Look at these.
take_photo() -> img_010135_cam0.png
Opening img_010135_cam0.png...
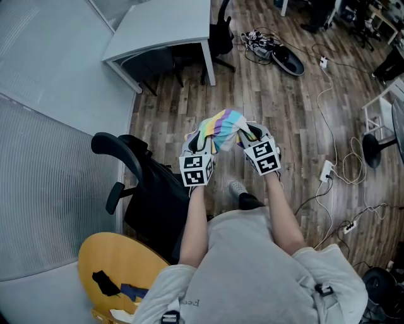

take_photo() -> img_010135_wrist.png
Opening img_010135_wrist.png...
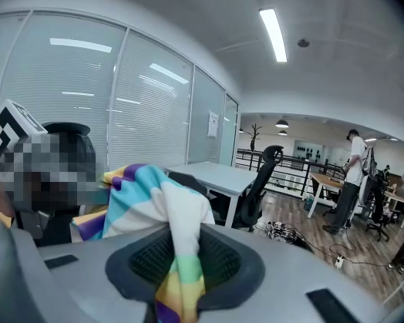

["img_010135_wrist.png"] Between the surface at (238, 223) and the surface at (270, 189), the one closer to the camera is the surface at (238, 223).
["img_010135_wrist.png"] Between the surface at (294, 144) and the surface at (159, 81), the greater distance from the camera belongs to the surface at (294, 144).
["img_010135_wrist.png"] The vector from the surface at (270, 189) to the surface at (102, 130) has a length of 3.62 m.
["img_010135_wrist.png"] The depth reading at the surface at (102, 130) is 0.81 m.
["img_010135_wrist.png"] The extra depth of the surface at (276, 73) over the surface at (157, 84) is 1.31 m.
